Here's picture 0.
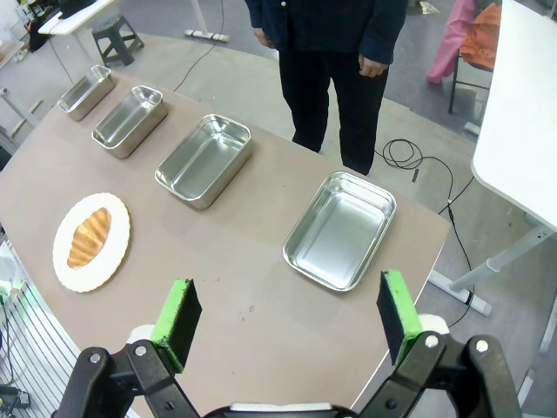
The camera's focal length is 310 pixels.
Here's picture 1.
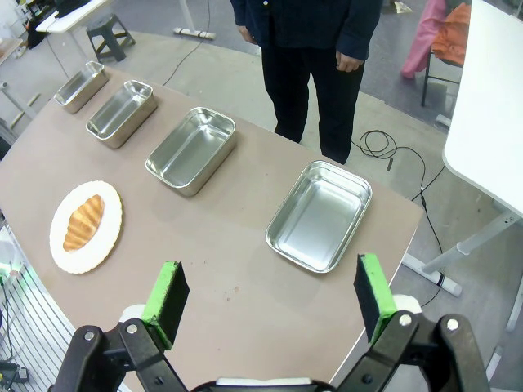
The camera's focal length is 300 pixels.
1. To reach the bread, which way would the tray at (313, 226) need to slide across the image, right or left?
left
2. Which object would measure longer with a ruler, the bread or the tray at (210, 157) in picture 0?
tray
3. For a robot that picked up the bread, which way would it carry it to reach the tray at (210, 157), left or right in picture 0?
right
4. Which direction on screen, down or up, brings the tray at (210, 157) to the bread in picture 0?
down
